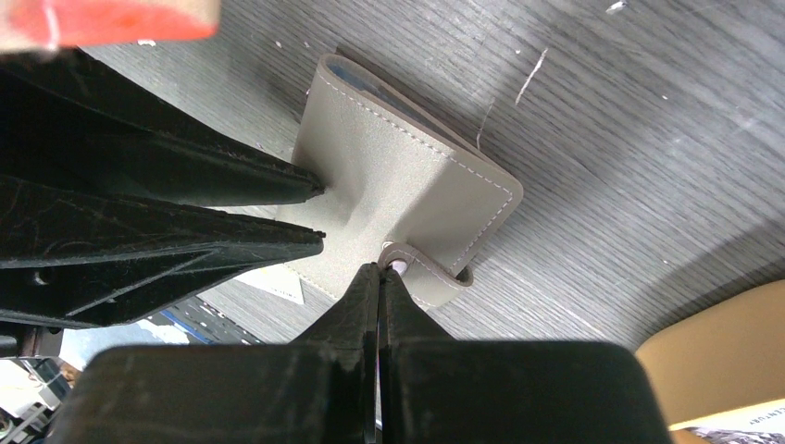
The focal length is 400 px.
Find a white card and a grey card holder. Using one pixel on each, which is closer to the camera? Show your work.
White card: pixel (273, 277), depth ≈ 23.7 cm
Grey card holder: pixel (416, 203), depth ≈ 13.3 cm
Compare the depths: 13.3 < 23.7
Closer: grey card holder
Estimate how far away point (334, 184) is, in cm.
14.8
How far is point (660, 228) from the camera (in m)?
0.12
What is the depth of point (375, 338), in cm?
8.4
